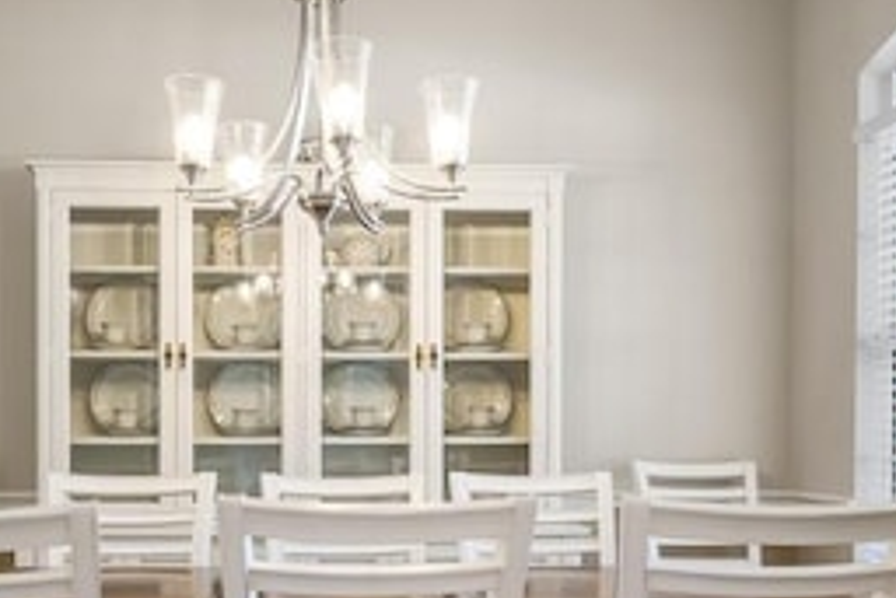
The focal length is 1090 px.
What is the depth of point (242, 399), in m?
3.783
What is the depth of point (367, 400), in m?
3.787
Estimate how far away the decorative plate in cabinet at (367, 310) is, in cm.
376.4
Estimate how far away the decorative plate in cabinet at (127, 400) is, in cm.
377.5
